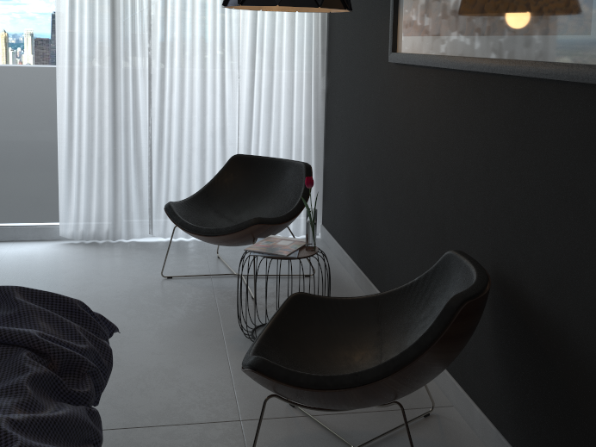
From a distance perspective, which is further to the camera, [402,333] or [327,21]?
[327,21]

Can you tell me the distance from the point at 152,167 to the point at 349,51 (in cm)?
163

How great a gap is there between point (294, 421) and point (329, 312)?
43 cm

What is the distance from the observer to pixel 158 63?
5.19m

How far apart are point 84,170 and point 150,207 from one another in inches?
20.3

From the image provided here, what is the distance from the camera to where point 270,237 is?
384cm

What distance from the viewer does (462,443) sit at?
283 cm

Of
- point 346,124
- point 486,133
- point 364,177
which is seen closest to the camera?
point 486,133

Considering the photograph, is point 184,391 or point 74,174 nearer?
point 184,391

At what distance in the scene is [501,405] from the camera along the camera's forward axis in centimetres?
269

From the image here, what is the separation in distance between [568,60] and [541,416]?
109cm

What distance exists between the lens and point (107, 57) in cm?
512

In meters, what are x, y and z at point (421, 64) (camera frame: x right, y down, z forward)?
(0.54, -0.70, 3.29)

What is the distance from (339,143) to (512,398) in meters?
2.69

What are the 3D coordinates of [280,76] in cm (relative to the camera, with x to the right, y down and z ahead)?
(-13, -104, 530)

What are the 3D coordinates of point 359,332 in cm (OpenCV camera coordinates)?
(23, 41, 289)

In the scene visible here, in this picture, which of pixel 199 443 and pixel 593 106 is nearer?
pixel 593 106

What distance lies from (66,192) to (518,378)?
363 cm

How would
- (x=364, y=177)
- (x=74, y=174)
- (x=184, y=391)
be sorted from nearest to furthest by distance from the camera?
1. (x=184, y=391)
2. (x=364, y=177)
3. (x=74, y=174)

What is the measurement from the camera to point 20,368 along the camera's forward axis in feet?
6.56

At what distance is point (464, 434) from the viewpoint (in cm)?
289

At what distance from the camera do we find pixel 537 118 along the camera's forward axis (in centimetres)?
235

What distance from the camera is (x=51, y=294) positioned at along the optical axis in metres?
2.41
